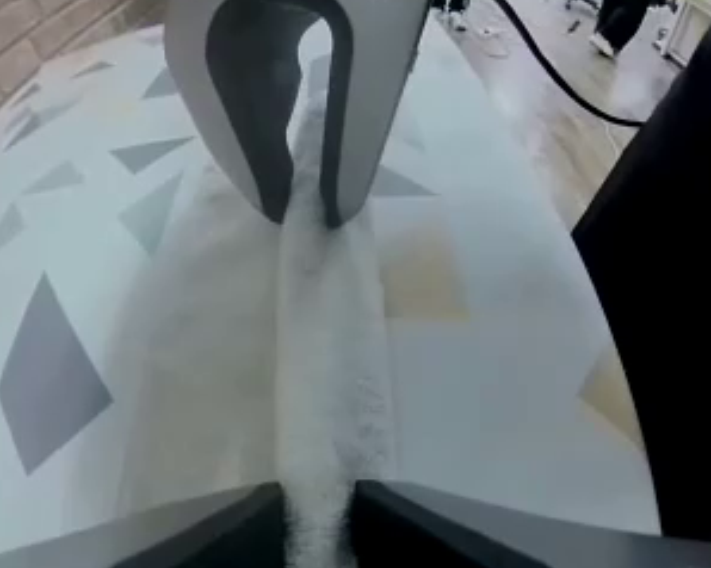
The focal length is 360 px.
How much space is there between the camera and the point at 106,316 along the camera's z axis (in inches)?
6.62

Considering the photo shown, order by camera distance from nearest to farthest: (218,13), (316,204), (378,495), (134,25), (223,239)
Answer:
(378,495), (218,13), (316,204), (223,239), (134,25)

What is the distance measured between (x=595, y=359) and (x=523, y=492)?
0.248ft

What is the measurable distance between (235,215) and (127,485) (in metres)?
0.157

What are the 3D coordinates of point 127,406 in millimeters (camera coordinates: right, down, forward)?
(-105, 57, 141)

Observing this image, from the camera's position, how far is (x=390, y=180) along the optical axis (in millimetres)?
228

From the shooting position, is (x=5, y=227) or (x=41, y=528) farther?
(x=5, y=227)

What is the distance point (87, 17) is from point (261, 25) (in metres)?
0.725

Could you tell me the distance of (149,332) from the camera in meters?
0.163

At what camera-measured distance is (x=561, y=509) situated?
121mm

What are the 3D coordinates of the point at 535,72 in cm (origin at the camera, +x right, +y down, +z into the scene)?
(115.0, -133.6, 202.2)

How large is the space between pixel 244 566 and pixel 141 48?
0.576 m

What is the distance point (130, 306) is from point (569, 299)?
235mm

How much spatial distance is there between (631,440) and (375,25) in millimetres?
197

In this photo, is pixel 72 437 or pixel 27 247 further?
pixel 27 247

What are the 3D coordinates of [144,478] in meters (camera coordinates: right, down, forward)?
(-0.088, 0.082, 0.124)

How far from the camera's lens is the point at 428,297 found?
6.99 inches

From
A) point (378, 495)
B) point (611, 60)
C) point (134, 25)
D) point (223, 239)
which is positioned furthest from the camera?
point (611, 60)

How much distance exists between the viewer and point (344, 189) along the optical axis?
0.458ft

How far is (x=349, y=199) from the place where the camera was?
143mm

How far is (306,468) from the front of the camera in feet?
0.338

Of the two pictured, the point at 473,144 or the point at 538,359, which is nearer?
the point at 538,359

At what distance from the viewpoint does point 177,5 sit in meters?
0.109
